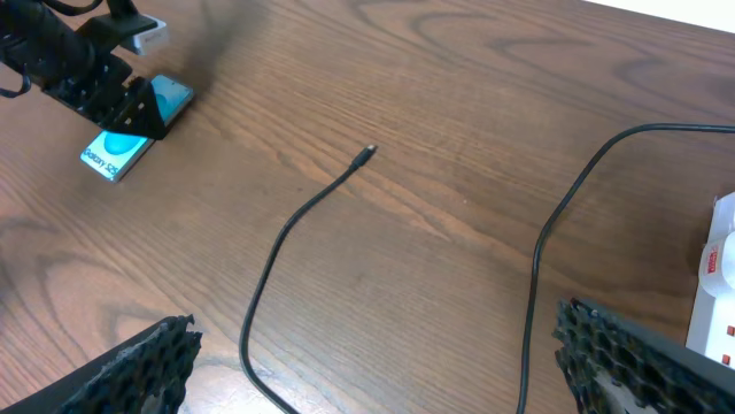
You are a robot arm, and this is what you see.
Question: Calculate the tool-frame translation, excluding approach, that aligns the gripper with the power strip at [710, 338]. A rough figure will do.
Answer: right by 25cm, then down by 13cm

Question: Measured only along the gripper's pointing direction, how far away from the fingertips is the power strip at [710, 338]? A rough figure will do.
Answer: 14cm

